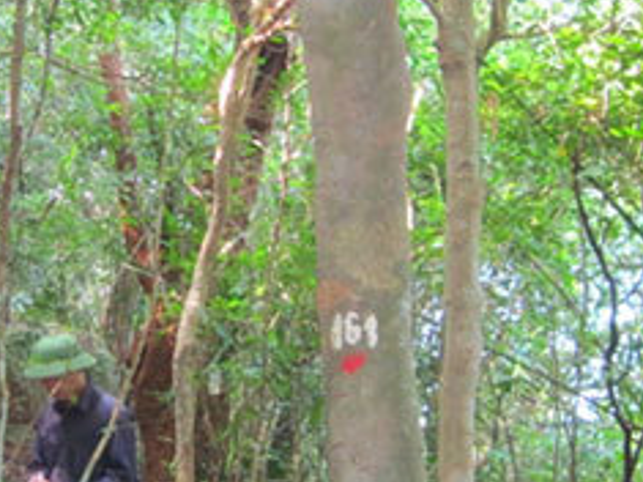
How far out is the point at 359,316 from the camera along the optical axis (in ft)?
9.61

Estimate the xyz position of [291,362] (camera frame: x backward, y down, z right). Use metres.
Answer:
(-6.83, 0.57, -0.14)

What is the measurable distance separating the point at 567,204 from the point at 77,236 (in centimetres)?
274

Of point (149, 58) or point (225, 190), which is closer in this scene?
point (225, 190)

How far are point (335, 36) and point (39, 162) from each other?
792 cm

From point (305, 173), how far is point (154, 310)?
4.74ft

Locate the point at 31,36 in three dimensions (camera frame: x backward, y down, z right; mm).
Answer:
(-9114, -1311, -1859)

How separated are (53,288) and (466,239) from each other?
19.7ft

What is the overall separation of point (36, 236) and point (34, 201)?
110cm

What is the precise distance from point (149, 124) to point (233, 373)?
2034 mm

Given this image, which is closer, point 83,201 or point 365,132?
point 365,132

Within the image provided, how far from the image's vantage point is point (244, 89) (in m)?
5.78

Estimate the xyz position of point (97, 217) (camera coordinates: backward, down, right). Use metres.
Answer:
(-9.51, -0.15, -1.49)

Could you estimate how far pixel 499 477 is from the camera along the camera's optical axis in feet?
33.1

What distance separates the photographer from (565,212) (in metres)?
8.27

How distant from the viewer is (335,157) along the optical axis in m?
2.95

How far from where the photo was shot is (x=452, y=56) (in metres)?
4.96

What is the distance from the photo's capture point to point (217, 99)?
6741mm

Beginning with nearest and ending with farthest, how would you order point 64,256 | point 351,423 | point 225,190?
point 351,423 < point 225,190 < point 64,256

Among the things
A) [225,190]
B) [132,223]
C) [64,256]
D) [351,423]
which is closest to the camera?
[351,423]

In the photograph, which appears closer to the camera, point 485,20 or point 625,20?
point 625,20

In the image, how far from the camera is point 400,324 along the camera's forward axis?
296 centimetres

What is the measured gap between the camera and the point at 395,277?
2955mm
